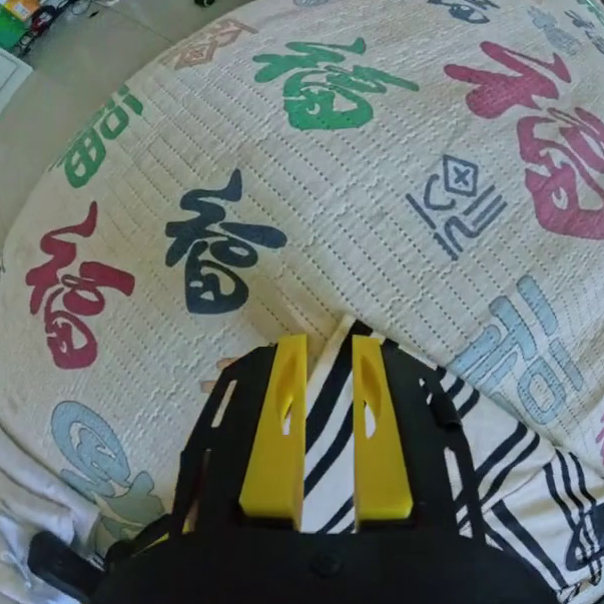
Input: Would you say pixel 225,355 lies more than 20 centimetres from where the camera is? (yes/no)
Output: No.
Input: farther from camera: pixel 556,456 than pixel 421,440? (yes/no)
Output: Yes.
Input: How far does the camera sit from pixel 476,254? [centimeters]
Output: 14.2 centimetres.
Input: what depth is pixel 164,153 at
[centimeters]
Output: 15.5 centimetres.
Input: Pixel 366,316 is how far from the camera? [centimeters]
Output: 14.7 centimetres.
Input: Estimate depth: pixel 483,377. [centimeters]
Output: 14.2 centimetres.
